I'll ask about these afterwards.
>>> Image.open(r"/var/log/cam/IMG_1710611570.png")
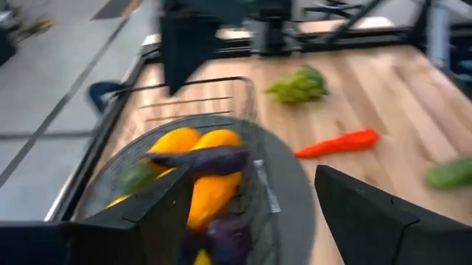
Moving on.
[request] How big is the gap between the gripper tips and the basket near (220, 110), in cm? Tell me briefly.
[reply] Around 40.5 centimeters, I'd say.
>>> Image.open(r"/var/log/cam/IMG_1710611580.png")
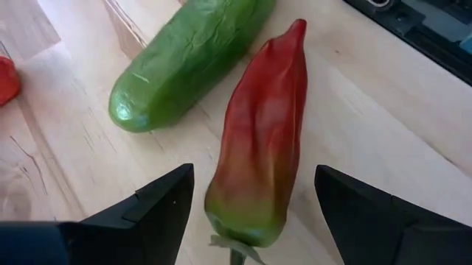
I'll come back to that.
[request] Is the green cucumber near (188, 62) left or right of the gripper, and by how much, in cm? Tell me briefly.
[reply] My estimate is 3.6 centimeters to the left.
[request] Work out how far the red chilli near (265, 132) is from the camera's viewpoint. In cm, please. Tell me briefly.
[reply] That's 10.3 centimeters.
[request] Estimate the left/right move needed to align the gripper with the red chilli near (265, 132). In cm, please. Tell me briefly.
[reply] 0.2 centimeters to the right, roughly.
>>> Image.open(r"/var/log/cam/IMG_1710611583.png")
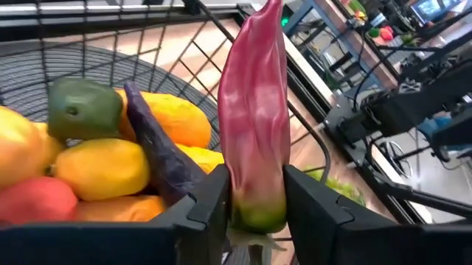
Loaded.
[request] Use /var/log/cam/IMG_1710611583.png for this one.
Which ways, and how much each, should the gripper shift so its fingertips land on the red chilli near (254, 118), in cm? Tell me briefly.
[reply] Move the gripper 0.3 centimeters to the left, 2.8 centimeters up and 0.2 centimeters back.
